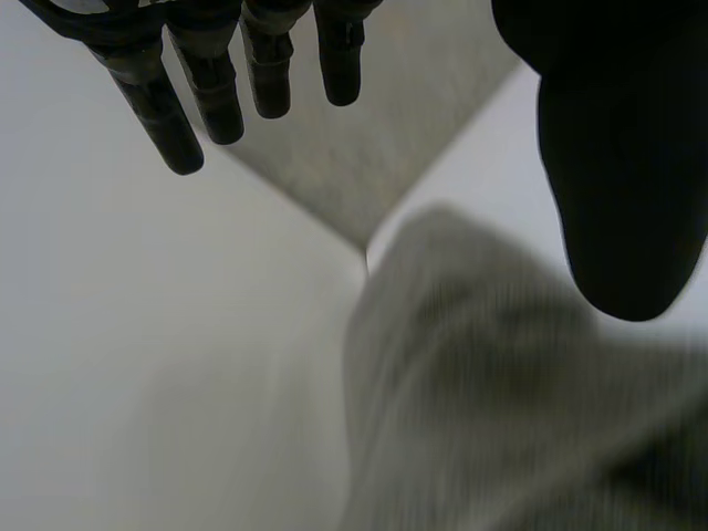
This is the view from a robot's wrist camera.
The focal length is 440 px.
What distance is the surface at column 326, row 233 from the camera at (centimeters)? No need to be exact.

About 60 centimeters

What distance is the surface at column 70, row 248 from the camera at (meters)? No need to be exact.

About 0.33 meters

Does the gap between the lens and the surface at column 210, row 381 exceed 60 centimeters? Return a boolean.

False

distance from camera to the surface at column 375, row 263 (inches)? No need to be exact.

About 23 inches

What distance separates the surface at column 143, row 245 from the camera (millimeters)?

About 363 millimeters

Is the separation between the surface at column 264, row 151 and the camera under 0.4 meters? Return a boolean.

False

